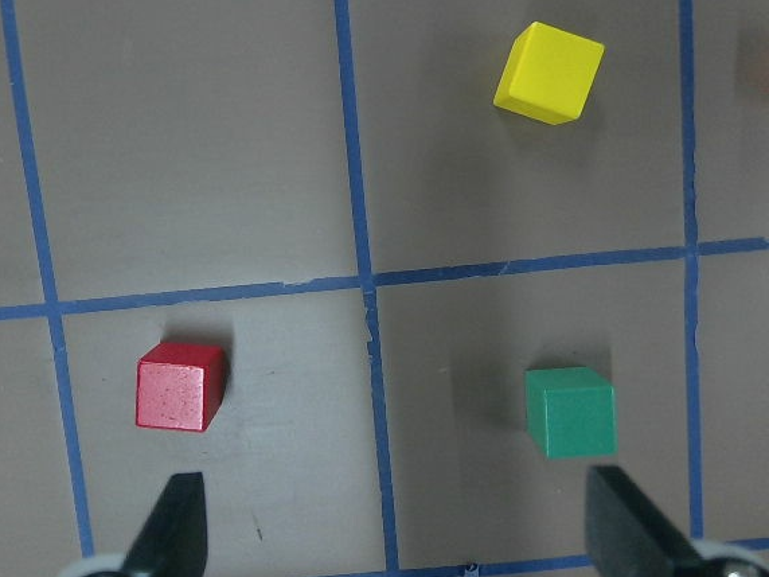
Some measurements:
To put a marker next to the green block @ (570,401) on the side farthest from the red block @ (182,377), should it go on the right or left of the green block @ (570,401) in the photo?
right
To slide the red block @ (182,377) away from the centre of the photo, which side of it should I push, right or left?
right
